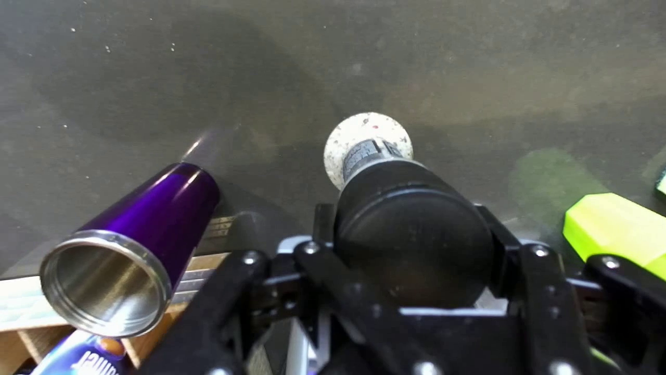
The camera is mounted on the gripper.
What's the range from the camera to the purple tumbler (mm)? A rough figure will do. Digits only. -> 282
How long do you think the purple tumbler is (mm)? A rough figure will do. Digits only. -> 159
What distance is the green cup from the camera at (mm)? A rough figure will do. Digits only. -> 334
